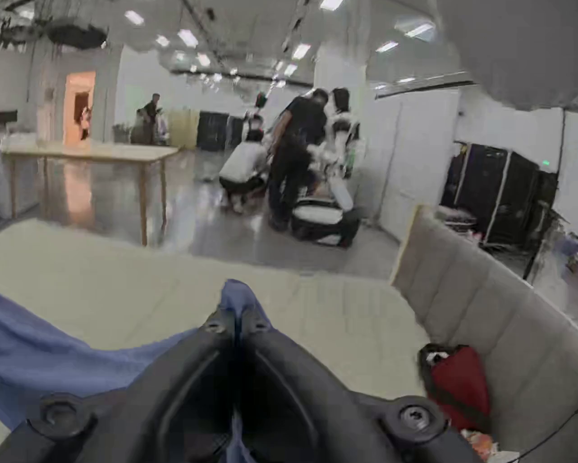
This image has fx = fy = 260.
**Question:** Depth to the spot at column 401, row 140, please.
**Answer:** 288 centimeters

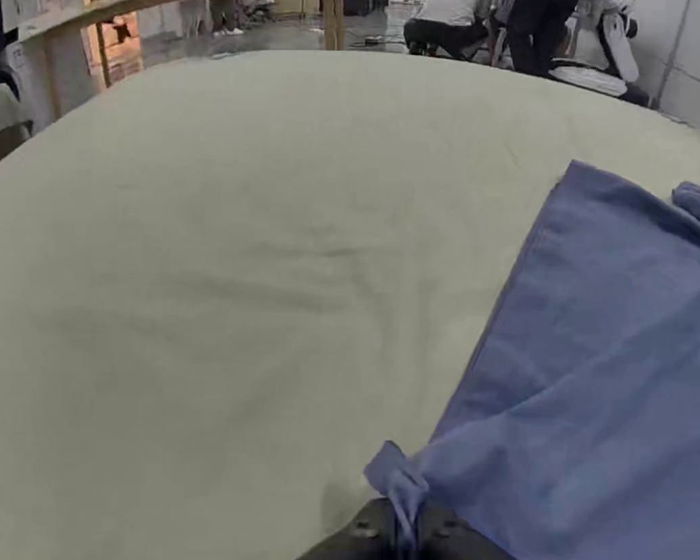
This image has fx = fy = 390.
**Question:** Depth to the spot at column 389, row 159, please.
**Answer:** 36 centimeters

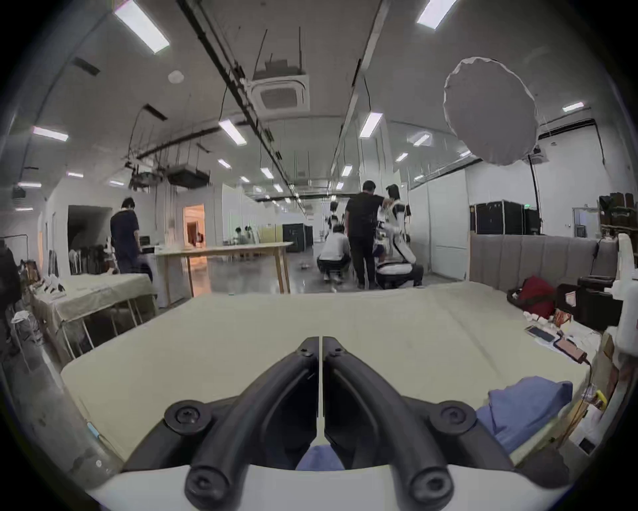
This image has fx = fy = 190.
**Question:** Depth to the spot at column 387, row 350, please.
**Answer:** 52 centimeters

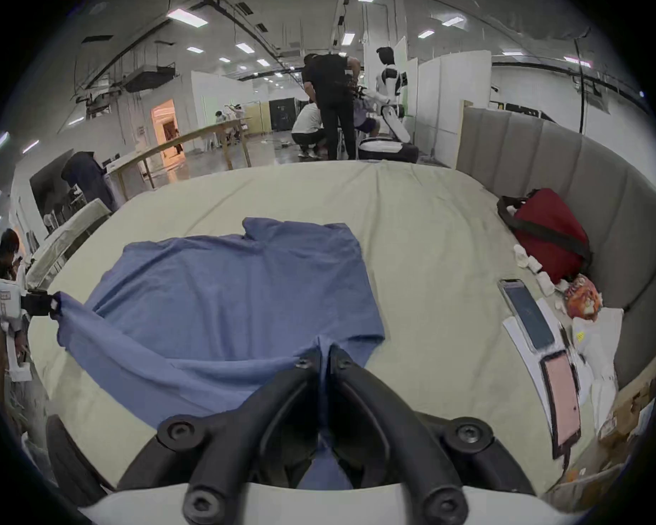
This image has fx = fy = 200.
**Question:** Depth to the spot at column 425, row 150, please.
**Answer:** 279 centimeters

